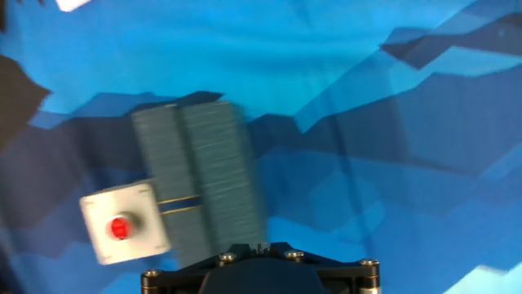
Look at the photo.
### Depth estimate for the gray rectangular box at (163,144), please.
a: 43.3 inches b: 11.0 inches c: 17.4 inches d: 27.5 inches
b

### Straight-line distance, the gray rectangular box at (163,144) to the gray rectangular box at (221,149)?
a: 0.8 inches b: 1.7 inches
b

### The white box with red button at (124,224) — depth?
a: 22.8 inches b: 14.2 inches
b

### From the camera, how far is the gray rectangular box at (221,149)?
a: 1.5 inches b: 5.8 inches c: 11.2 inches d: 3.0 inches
c

